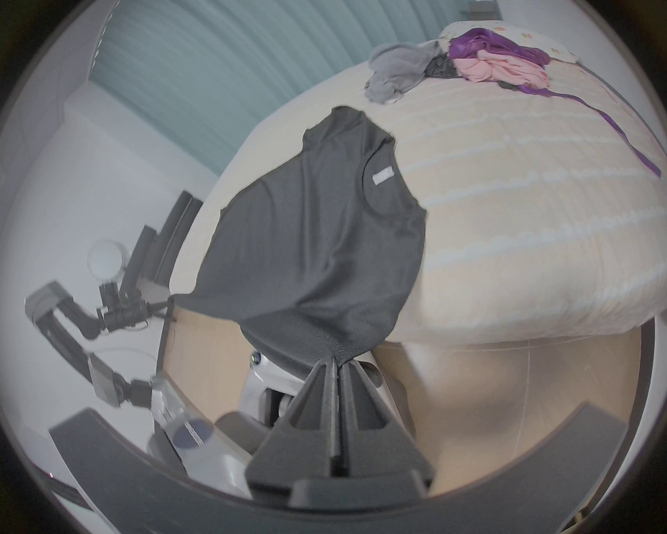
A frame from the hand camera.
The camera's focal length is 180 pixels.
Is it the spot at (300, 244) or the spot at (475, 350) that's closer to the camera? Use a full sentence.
Comparing the spot at (300, 244) with the spot at (475, 350), the nearer to the camera is the spot at (300, 244).

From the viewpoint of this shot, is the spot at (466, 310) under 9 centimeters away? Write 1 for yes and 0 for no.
0

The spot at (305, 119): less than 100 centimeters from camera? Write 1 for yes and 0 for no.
1

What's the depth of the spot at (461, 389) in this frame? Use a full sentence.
Measured from the camera, the spot at (461, 389) is 37.5 centimeters away.

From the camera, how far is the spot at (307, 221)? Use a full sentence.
In camera coordinates, the spot at (307, 221) has a depth of 29.3 centimeters.

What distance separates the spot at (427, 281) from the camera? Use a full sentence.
The camera is separated from the spot at (427, 281) by 17.0 centimeters.

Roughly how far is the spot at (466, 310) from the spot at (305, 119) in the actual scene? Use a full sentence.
A straight line from the spot at (466, 310) to the spot at (305, 119) would be 76.8 centimeters long.

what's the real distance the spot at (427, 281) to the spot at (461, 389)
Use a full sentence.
The actual distance between the spot at (427, 281) and the spot at (461, 389) is close to 46.6 centimeters.

